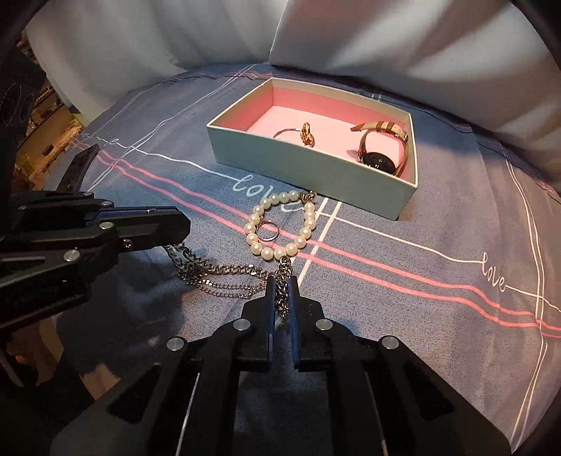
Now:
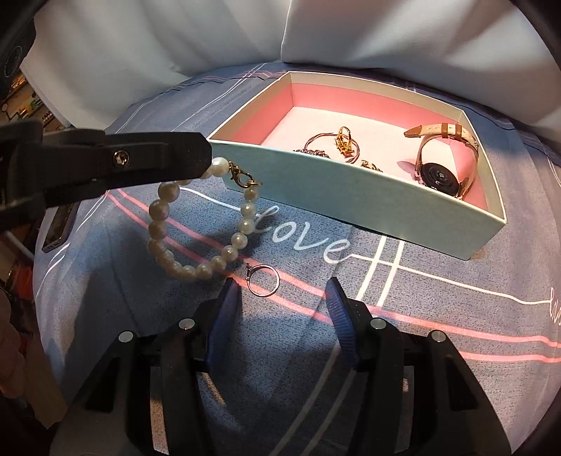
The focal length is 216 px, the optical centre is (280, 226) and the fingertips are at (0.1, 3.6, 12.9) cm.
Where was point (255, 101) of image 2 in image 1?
[243, 100]
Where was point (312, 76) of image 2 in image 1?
[290, 83]
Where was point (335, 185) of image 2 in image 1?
[295, 162]
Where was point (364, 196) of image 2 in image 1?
[314, 169]
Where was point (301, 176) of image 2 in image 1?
[270, 153]
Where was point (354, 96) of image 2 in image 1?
[321, 101]
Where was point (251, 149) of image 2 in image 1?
[238, 134]
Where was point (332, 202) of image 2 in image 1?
[291, 173]
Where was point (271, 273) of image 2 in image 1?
[243, 216]
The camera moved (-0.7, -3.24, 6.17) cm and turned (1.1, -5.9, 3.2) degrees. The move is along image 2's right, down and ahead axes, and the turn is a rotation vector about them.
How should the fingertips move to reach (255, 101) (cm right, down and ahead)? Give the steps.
Same point in image 1: (243, 100)
Lens distortion: too large to triangulate
Estimated depth ≈ 16.4 cm
Right of the camera ≈ -2.1 cm
Down from the camera ≈ -10.8 cm
From the fingertips = (right, down, depth) - fingertips = (-2.1, -10.8, 16.4) - (0.1, 3.6, 12.9) = (-2.2, -14.4, 3.5) cm
Between the fingers? no
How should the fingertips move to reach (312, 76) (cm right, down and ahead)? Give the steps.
Same point in image 1: (290, 83)
Lens distortion: too large to triangulate
Estimated depth ≈ 19.3 cm
Right of the camera ≈ 3.6 cm
Down from the camera ≈ -16.4 cm
From the fingertips = (right, down, depth) - fingertips = (3.6, -16.4, 19.3) - (0.1, 3.6, 12.9) = (3.5, -20.0, 6.4) cm
Between the fingers? no
